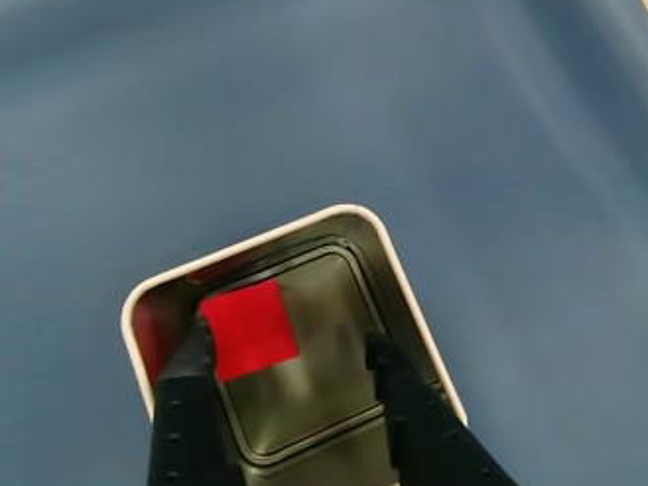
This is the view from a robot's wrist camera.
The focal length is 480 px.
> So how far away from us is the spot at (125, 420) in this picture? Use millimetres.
The camera is 216 millimetres from the spot at (125, 420).
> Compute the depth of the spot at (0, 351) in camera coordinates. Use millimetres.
Depth: 221 millimetres.
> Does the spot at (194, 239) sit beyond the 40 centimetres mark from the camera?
Nope
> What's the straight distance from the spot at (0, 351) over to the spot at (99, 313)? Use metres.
Straight line: 0.04 metres.
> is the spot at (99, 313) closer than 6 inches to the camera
Nope
